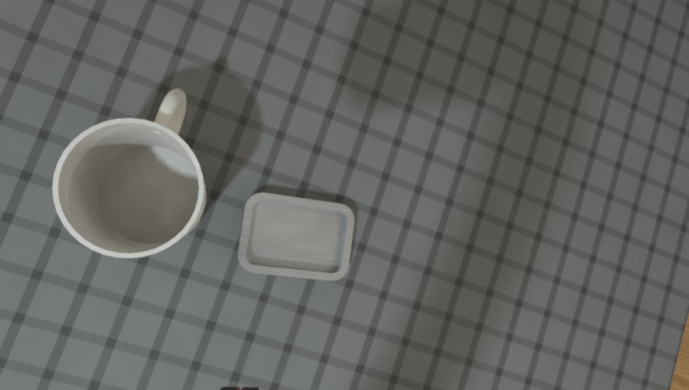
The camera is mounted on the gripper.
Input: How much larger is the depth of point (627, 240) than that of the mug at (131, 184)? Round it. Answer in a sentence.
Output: Point (627, 240) is 14 cm farther back.
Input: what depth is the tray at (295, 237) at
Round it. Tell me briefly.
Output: Estimated at 46 cm.
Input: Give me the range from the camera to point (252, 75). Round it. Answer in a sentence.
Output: The depth is 46 cm.
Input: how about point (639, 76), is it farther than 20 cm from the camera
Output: yep
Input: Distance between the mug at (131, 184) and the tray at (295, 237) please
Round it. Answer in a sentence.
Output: They're about 15 cm apart.
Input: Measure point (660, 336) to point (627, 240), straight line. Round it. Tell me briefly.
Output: About 12 cm, straight-line.
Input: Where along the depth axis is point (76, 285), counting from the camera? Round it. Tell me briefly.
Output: 41 cm.
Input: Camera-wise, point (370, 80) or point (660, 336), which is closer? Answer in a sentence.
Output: Point (370, 80) sits closer.
